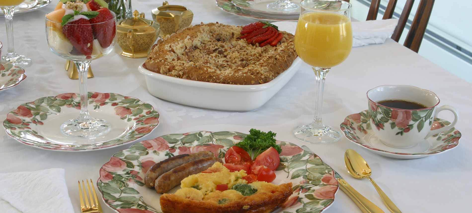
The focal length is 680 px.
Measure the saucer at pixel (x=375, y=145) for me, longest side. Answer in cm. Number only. 15.7
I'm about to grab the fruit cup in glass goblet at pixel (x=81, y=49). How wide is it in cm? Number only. 7.7
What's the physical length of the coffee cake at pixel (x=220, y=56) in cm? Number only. 23.2
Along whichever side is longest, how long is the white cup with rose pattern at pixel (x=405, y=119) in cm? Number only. 11.6
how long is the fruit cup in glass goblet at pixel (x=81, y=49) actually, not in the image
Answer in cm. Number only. 18.0
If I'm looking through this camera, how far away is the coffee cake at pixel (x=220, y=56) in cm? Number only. 111.1
